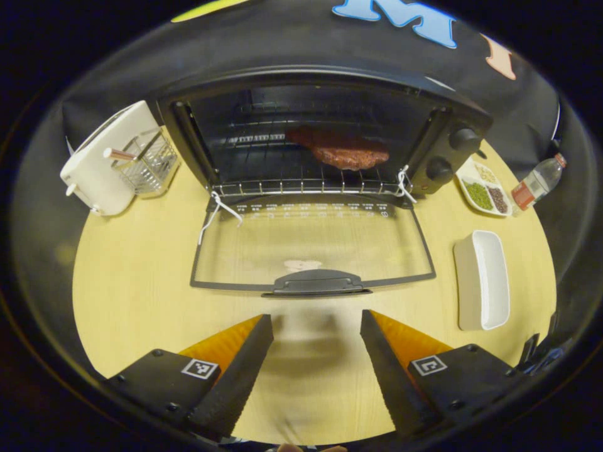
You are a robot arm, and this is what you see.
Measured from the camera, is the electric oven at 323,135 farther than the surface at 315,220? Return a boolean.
false
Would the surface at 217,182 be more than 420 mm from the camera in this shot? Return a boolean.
false
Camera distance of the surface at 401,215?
265 mm
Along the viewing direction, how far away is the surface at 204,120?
164 mm
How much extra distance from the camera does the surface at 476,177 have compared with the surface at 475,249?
113 mm
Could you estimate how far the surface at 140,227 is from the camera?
267 mm
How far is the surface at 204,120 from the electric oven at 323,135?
142 mm
